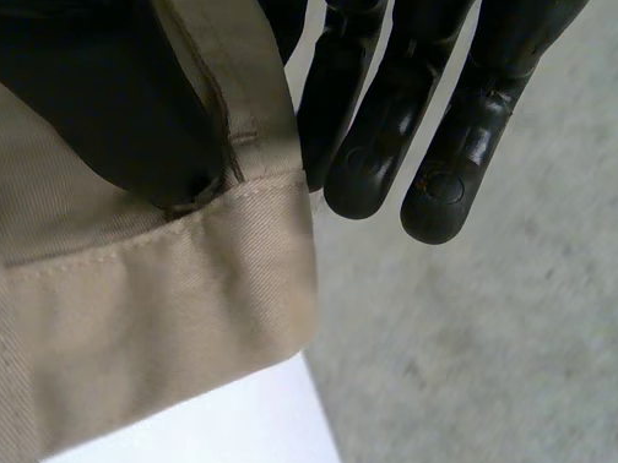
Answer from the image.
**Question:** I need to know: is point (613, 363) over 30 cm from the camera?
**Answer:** yes

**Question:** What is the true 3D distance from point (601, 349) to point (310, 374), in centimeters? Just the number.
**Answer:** 28.7

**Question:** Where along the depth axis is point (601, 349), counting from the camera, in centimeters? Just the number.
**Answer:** 47.3

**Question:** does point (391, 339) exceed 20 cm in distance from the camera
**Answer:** yes

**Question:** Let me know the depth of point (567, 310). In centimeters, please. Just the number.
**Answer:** 47.7

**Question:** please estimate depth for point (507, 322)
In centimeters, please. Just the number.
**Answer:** 48.9

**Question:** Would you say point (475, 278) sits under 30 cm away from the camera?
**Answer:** no

